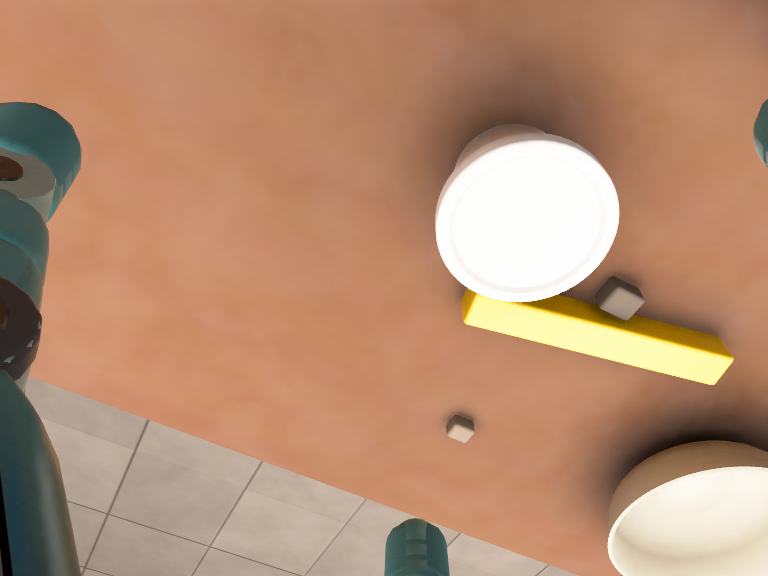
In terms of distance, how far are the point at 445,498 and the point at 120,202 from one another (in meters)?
0.273

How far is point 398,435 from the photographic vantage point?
0.371 m

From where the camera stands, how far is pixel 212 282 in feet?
1.029

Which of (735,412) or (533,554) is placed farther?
(533,554)

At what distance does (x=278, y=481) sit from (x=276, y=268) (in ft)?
4.604

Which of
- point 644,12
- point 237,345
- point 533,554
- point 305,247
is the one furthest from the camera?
point 533,554

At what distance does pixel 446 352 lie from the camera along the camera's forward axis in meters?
0.334

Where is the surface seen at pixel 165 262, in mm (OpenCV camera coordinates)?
(-112, -13, 308)

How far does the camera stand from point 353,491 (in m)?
0.403

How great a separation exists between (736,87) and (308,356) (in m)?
0.243

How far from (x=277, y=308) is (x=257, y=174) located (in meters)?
0.076

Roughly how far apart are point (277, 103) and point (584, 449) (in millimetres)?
273

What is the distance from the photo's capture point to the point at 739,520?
384 millimetres

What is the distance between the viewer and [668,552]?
39.3 centimetres

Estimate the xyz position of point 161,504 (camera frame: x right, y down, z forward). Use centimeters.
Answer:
(-61.5, 59.9, 166.0)

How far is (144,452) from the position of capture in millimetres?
1545

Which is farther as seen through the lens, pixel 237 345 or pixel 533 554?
pixel 533 554

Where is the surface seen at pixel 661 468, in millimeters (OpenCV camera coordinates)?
(155, 101, 335)

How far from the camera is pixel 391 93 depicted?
25.7 centimetres

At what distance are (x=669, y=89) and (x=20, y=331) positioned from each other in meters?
0.260

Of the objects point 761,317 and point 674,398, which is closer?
point 761,317

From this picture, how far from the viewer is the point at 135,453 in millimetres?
1548

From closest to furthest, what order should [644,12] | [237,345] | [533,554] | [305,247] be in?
[644,12] < [305,247] < [237,345] < [533,554]
